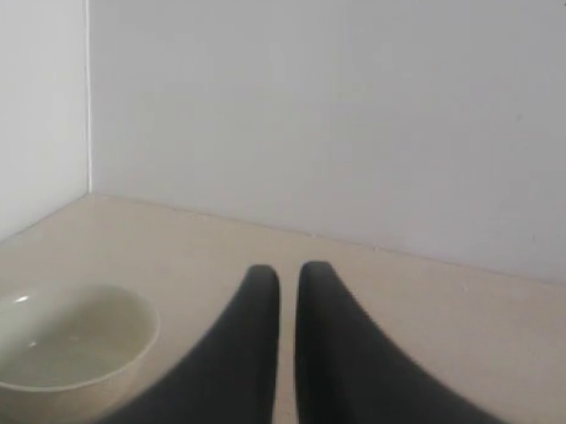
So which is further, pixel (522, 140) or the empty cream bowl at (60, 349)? Pixel (522, 140).
